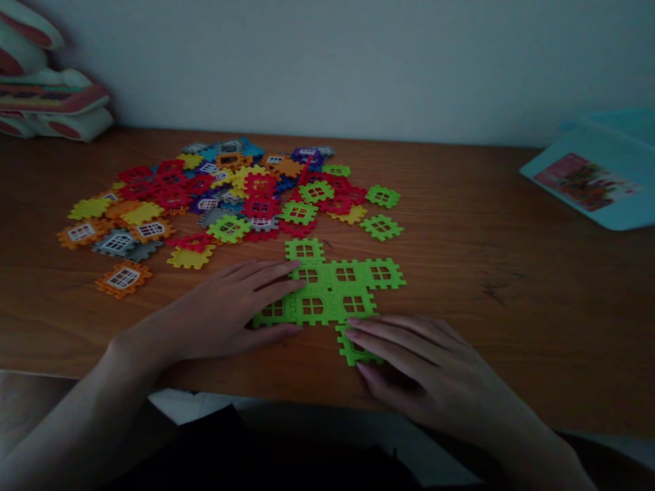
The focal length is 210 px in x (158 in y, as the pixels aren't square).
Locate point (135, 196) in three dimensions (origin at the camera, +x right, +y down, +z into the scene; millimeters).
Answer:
(-304, -104, 284)

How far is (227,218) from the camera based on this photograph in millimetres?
288

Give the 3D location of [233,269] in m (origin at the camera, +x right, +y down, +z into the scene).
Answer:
(-0.106, 0.037, 0.228)

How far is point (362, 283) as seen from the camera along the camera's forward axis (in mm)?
281

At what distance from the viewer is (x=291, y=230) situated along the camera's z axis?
31.2 cm

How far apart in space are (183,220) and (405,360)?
34.5cm

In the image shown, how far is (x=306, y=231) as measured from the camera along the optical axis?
0.317m

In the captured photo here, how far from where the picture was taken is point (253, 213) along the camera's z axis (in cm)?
30.7

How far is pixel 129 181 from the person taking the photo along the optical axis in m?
0.304

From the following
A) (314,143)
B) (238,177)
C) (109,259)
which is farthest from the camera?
(314,143)

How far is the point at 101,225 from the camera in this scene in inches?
9.73

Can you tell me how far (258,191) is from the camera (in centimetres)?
32.6

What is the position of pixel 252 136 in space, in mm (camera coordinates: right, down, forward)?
(-189, -371, 505)

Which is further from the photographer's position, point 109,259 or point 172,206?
point 172,206

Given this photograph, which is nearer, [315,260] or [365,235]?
[315,260]

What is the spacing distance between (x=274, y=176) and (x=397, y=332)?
1.084 feet

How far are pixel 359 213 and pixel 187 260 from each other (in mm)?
270

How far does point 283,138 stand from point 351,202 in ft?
1.139

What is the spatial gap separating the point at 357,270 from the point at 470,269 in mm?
150

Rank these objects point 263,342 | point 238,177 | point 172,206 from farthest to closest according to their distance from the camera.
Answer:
point 238,177 > point 172,206 > point 263,342

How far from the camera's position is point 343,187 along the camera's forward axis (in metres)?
0.382

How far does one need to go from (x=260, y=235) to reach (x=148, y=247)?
15.6cm

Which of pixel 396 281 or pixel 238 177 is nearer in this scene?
pixel 396 281
